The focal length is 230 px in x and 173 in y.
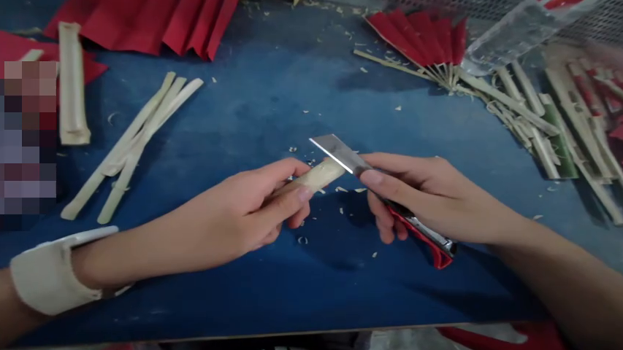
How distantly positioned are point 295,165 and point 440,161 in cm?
11.2

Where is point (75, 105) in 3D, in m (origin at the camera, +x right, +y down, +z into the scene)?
(-0.236, -0.092, 0.213)

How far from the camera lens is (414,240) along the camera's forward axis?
246 millimetres

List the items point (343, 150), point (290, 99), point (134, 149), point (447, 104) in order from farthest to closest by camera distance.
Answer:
point (447, 104) > point (290, 99) > point (134, 149) > point (343, 150)

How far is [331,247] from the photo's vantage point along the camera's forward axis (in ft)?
0.72

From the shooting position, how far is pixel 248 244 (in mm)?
145

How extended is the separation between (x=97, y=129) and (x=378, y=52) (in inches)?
15.49

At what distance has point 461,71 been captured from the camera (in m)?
0.38

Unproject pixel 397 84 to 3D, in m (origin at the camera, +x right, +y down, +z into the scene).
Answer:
(0.121, -0.171, 0.339)

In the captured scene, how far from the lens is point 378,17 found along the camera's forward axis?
0.39m

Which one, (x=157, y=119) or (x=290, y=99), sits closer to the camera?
(x=157, y=119)

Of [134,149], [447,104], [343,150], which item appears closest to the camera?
[343,150]

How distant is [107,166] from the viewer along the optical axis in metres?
0.20

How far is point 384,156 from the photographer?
0.626 ft

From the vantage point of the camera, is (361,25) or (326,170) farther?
(361,25)

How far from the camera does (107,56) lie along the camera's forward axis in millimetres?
250

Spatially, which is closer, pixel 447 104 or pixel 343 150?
pixel 343 150

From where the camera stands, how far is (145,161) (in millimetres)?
213

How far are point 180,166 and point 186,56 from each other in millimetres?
188

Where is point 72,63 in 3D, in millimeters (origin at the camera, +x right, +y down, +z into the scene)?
(-255, -157, 228)

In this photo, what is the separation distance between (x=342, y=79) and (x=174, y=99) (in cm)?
21.6

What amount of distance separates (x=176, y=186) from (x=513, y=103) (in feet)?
1.59

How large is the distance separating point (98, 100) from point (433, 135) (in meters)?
0.40
